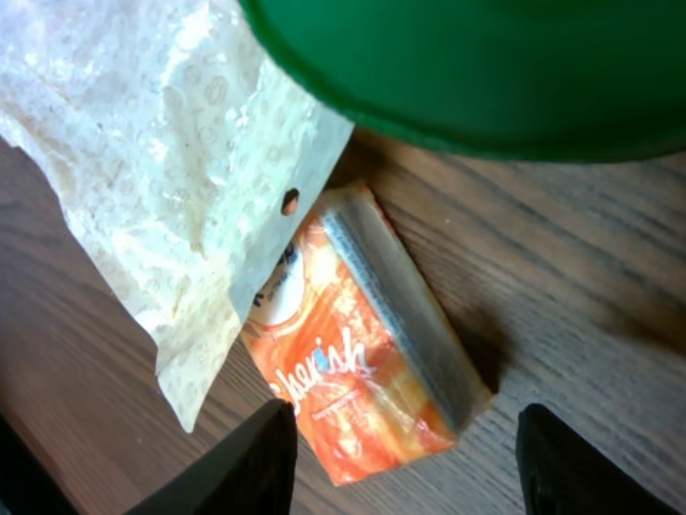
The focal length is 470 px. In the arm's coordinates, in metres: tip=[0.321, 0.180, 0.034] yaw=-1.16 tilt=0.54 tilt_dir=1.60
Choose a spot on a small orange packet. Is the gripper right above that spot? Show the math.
Small orange packet: pixel (365, 356)
Going straight down, the gripper lands at: (484, 348)
Offset right in the picture ≈ -0.021 m
Offset up in the picture ≈ 0.004 m
Picture right, in the arm's axes = (cos(yaw), sin(yaw)) = (cos(-1.16), sin(-1.16)) = (0.399, -0.917)
Picture up, in the arm's axes = (-sin(yaw), cos(yaw)) = (0.917, 0.399)
Move = offset right × picture right + offset up × picture up = -0.021 × (0.399, -0.917) + 0.004 × (0.917, 0.399) = (-0.005, 0.021) m
Target = tip + move = (0.321, 0.180) + (-0.005, 0.021) = (0.316, 0.201) m
Length of the move = √((-0.005)² + 0.021²) = 0.022 m
Lined up (within 0.02 m)? 0.022 ≥ 0.02, so no
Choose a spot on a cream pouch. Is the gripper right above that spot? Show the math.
Cream pouch: pixel (145, 170)
Going straight down, the gripper lands at: (484, 348)
Offset right in the picture ≈ -0.107 m
Offset up in the picture ≈ 0.048 m
Picture right, in the arm's axes = (cos(yaw), sin(yaw)) = (cos(-1.16), sin(-1.16)) = (0.399, -0.917)
Picture up, in the arm's axes = (-sin(yaw), cos(yaw)) = (0.917, 0.399)
Move = offset right × picture right + offset up × picture up = -0.107 × (0.399, -0.917) + 0.048 × (0.917, 0.399) = (0.001, 0.117) m
Target = tip + move = (0.321, 0.180) + (0.001, 0.117) = (0.322, 0.297) m
Length of the move = √(0.001² + 0.117²) = 0.117 m
Lined up (within 0.02 m)? 0.117 ≥ 0.02, so no
